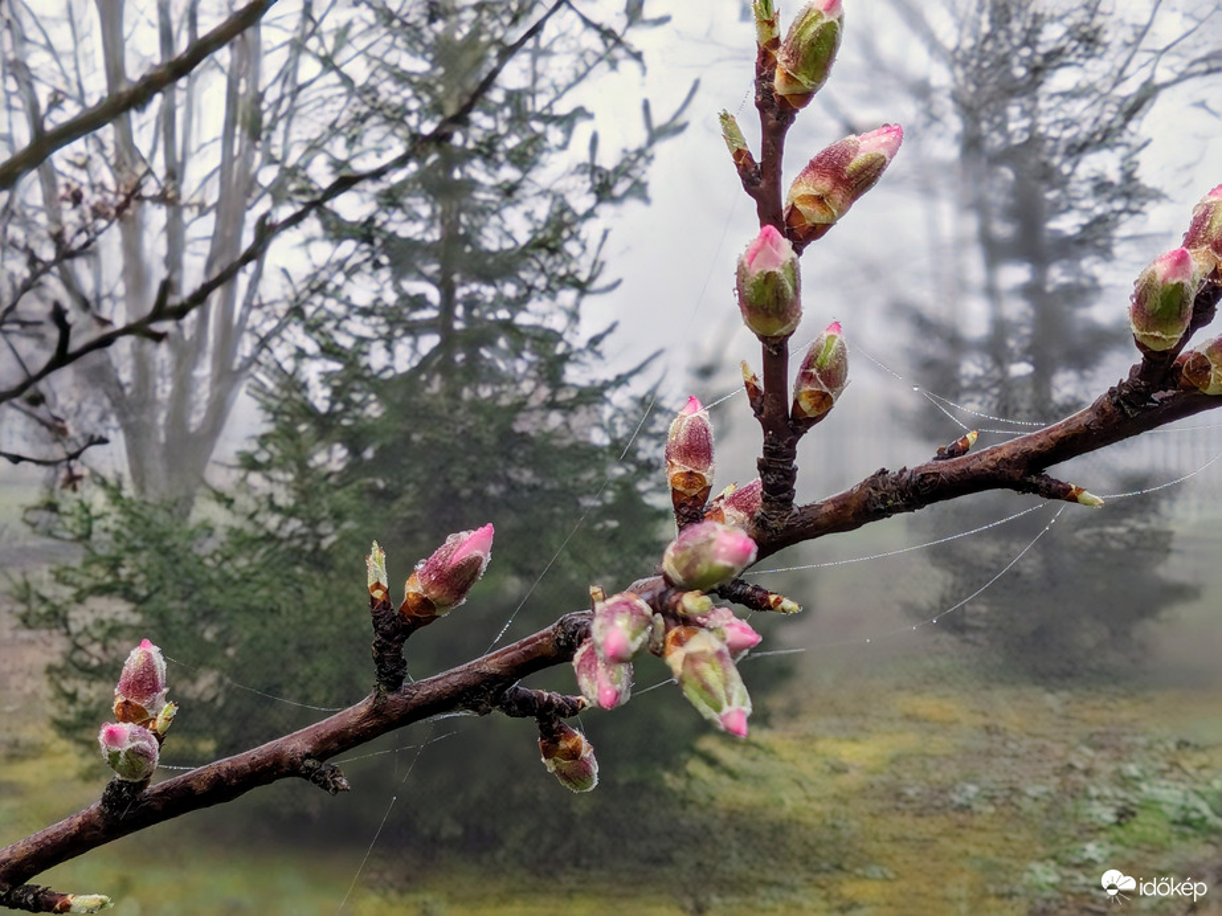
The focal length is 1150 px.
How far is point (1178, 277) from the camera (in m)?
0.106
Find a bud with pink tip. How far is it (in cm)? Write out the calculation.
Position in the image: (690, 459)
Edge pixels: (686, 519), (693, 397)
Size in pixels = √((693 - 686)² + (519 - 397)²) = 122 px
True size ≈ 1.3 cm
Depth = focal length × true size / size in pixels = 1150 × 1.3 / 122 = 12.3 cm
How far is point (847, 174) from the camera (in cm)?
10.9
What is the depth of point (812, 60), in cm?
10.6
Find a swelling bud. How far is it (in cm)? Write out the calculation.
Position in the image: (838, 182)
Edge pixels: (788, 230), (898, 125)
Size in pixels = √((898 - 788)² + (230 - 125)²) = 152 px
True size ≈ 1.5 cm
Depth = focal length × true size / size in pixels = 1150 × 1.5 / 152 = 11.3 cm
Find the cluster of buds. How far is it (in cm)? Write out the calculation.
Position in the image: (679, 630)
Edge pixels: (613, 707), (751, 487)
Size in pixels = √((751 - 613)² + (707 - 487)²) = 260 px
True size ≈ 2.4 cm
Depth = focal length × true size / size in pixels = 1150 × 2.4 / 260 = 10.6 cm
